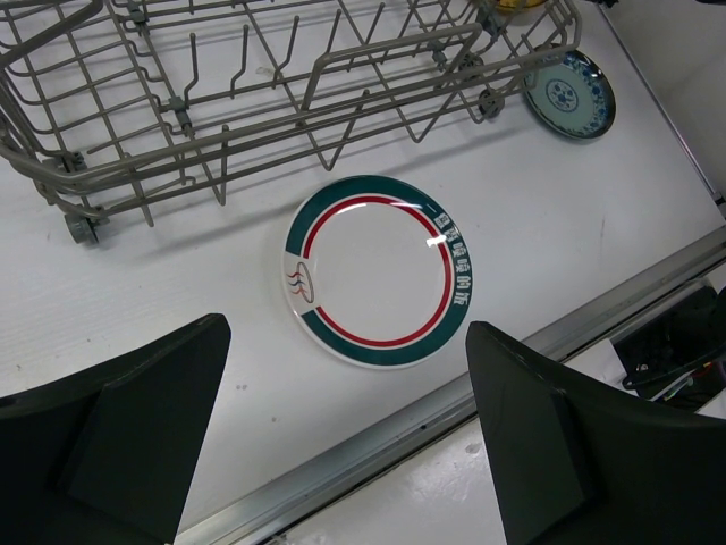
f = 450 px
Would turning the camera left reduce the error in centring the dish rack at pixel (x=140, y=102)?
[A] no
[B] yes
B
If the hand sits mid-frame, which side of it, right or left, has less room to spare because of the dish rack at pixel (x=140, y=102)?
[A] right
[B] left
B
